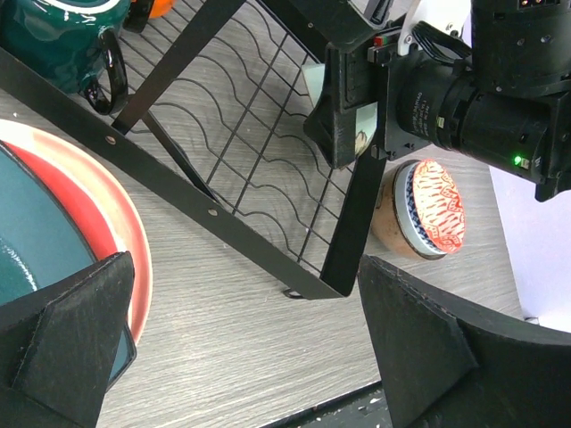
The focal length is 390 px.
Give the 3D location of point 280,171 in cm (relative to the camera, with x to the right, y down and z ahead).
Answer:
(-0.6, -4.7, 42.6)

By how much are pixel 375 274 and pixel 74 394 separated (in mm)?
96

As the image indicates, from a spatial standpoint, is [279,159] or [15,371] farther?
[279,159]

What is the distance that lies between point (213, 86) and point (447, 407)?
0.37m

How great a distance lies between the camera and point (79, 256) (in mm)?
225

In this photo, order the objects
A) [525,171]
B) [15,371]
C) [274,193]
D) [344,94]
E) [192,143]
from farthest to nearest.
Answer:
[274,193] > [192,143] > [344,94] > [525,171] > [15,371]

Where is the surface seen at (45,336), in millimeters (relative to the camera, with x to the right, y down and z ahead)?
(-54, 27, 81)

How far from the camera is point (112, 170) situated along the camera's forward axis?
12.62 inches

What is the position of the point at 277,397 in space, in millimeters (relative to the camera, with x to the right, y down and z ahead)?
(-9, 181, 379)

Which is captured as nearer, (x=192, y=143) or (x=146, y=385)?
(x=146, y=385)

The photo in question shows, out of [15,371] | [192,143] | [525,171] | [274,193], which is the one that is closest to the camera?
[15,371]

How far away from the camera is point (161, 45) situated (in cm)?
36.3

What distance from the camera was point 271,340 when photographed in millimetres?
389

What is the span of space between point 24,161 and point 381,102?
9.74 inches

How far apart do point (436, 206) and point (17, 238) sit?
17.11 inches

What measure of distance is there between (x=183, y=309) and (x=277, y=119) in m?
0.23

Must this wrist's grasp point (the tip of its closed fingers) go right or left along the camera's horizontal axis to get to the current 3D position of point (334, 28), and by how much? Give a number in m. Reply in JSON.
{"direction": "right", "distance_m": 0.036}

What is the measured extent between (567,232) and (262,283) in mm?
629

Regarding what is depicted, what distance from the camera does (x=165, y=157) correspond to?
1.169 ft

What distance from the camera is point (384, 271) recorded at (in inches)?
4.88

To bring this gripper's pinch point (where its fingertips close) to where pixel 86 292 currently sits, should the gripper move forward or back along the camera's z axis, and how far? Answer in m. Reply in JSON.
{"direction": "back", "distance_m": 0.046}

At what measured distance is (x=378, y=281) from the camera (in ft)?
0.42

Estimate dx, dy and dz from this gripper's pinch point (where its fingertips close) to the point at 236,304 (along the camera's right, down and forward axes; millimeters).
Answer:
(-31, 70, 224)

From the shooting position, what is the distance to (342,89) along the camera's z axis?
0.934 ft

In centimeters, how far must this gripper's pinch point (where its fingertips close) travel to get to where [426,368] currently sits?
7.5

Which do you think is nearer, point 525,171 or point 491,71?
point 491,71

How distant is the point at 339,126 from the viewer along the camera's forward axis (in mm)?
304
